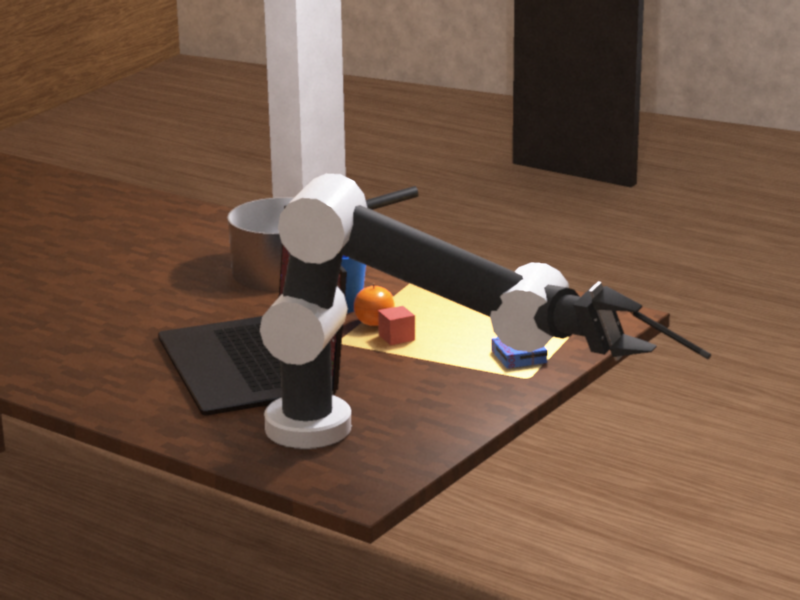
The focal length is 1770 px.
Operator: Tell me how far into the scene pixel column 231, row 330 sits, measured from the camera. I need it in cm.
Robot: 308 cm
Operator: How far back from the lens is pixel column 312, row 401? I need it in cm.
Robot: 269 cm
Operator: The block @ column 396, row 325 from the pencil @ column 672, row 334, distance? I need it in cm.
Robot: 67 cm
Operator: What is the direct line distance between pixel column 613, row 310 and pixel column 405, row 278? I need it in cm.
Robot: 32 cm
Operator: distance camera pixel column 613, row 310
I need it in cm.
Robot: 253 cm
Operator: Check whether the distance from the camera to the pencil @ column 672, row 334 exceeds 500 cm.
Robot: no
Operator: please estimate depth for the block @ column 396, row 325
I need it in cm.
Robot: 303 cm
